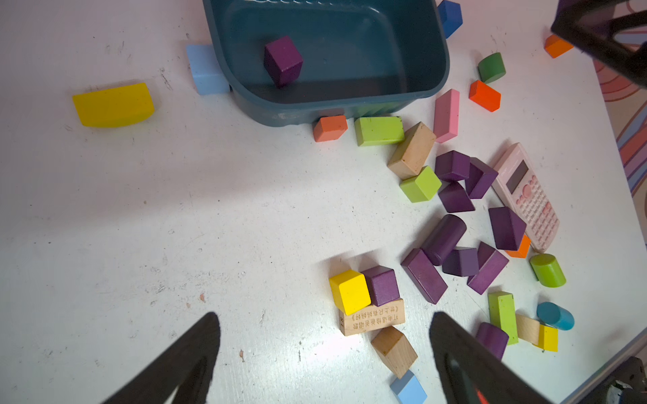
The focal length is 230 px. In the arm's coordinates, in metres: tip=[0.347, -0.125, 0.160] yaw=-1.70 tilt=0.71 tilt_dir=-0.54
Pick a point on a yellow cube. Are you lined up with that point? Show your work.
Yellow cube: pixel (349, 288)
Spot straight below the gripper: (278, 276)
Offset right in the image ≈ 0.065 m
Offset up in the image ≈ -0.010 m
Image right, in the arm's axes = (cos(yaw), sin(yaw)) = (cos(-1.70), sin(-1.70)) = (-0.129, -0.992)
Image up, in the arm's axes = (-sin(yaw), cos(yaw)) = (0.992, -0.129)
Move = offset right · image right + offset up · image up = 0.065 · (-0.129, -0.992) + (-0.010) · (0.992, -0.129) = (-0.018, -0.063) m
Target = tip + move = (0.347, -0.125) + (-0.018, -0.063) = (0.329, -0.188) m
Distance to move = √((-0.018)² + (-0.063)²) = 0.066 m
Lined up (within 0.02 m)? 0.066 ≥ 0.02, so no
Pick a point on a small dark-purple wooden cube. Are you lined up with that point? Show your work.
Small dark-purple wooden cube: pixel (452, 163)
Spot straight below the gripper: (278, 276)
Offset right in the image ≈ 0.209 m
Offset up in the image ≈ 0.122 m
Image right, in the arm's axes = (cos(yaw), sin(yaw)) = (cos(-1.70), sin(-1.70)) = (-0.129, -0.992)
Image up, in the arm's axes = (-sin(yaw), cos(yaw)) = (0.992, -0.129)
Move = offset right · image right + offset up · image up = 0.209 · (-0.129, -0.992) + 0.122 · (0.992, -0.129) = (0.094, -0.223) m
Target = tip + move = (0.347, -0.125) + (0.094, -0.223) = (0.441, -0.348) m
Distance to move = √(0.094² + (-0.223)²) = 0.242 m
Lined up (within 0.02 m)? 0.242 ≥ 0.02, so no
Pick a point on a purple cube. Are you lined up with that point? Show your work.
Purple cube: pixel (284, 61)
Spot straight below the gripper: (278, 276)
Offset right in the image ≈ -0.006 m (measured in the arm's xy plane; from this camera angle, the point appears right of the landing spot)
Offset up in the image ≈ 0.198 m
Image right, in the arm's axes = (cos(yaw), sin(yaw)) = (cos(-1.70), sin(-1.70)) = (-0.129, -0.992)
Image up, in the arm's axes = (-sin(yaw), cos(yaw)) = (0.992, -0.129)
Move = offset right · image right + offset up · image up = -0.006 · (-0.129, -0.992) + 0.198 · (0.992, -0.129) = (0.197, -0.020) m
Target = tip + move = (0.347, -0.125) + (0.197, -0.020) = (0.544, -0.145) m
Distance to move = √(0.197² + (-0.020)²) = 0.198 m
Lined up (within 0.02 m)? 0.198 ≥ 0.02, so no
